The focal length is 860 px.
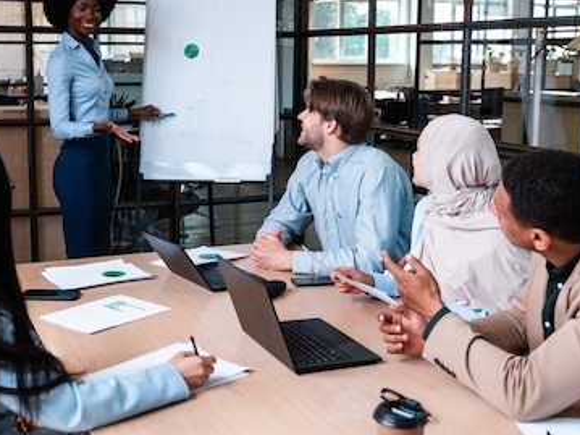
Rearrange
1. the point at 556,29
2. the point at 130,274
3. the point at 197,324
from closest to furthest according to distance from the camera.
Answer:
1. the point at 197,324
2. the point at 130,274
3. the point at 556,29

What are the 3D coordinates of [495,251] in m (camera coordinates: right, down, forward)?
(0.54, 0.09, 2.28)

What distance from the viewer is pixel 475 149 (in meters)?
2.34

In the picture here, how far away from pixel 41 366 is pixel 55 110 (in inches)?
99.2

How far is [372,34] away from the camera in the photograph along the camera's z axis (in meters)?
4.20

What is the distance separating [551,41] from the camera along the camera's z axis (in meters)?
3.09

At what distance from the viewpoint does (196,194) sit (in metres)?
4.86

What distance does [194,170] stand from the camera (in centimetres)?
437

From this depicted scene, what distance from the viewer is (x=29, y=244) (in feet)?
15.0

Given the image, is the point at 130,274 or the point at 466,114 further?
the point at 466,114

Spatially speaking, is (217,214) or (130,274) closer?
(130,274)

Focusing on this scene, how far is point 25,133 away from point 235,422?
3299 mm

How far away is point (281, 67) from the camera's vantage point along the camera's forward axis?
5.02 meters

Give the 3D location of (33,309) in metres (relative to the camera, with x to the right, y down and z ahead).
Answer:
(-0.67, 0.24, 2.23)

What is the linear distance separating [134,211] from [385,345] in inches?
118

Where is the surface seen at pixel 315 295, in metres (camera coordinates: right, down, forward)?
(0.07, 0.21, 2.34)

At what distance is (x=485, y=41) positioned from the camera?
343 cm

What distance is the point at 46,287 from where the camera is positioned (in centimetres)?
242

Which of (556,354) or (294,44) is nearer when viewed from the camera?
(556,354)

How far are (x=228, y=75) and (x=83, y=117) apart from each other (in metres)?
0.81

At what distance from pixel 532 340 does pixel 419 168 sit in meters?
0.73

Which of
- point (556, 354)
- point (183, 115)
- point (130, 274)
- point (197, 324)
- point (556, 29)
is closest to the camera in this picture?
point (556, 354)

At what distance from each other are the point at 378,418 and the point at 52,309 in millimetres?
1193
